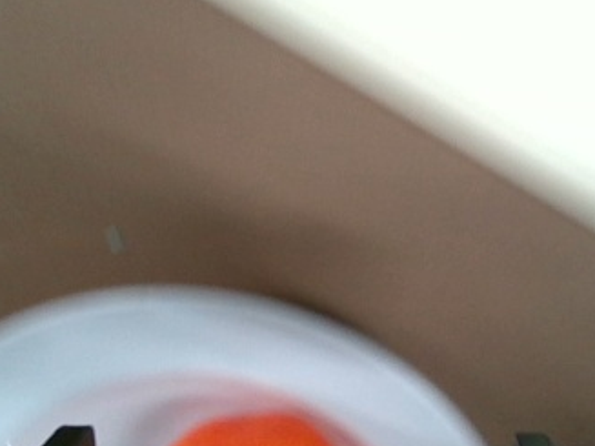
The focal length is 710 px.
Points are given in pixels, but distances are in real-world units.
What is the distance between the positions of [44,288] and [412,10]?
0.156m

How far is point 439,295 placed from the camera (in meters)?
0.242

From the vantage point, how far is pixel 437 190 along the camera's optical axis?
0.231m

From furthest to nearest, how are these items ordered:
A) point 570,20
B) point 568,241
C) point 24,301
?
point 24,301 > point 568,241 > point 570,20

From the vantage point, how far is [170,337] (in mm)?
239

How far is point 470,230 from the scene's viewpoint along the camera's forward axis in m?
0.234

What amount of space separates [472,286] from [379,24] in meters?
0.094

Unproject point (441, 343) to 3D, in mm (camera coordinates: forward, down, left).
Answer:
(248, 42, -51)

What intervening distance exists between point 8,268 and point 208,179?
7.8cm

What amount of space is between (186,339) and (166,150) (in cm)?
6.3

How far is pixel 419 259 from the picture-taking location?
239 mm

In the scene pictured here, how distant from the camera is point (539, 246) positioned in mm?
233

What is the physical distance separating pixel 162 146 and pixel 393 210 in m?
0.079

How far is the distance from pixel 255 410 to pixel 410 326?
0.199ft

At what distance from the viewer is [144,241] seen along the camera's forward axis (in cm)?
24.5

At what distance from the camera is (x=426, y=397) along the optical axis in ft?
0.779

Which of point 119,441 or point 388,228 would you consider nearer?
point 388,228

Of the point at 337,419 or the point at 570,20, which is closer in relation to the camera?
the point at 570,20

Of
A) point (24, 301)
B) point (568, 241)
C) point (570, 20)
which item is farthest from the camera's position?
point (24, 301)

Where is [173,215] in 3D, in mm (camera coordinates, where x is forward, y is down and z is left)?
(241, -3, 41)

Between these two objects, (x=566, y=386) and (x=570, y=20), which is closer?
(x=570, y=20)

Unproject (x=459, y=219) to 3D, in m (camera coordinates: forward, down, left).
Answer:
(0.233, -0.001, -0.054)

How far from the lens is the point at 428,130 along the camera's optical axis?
0.224 meters
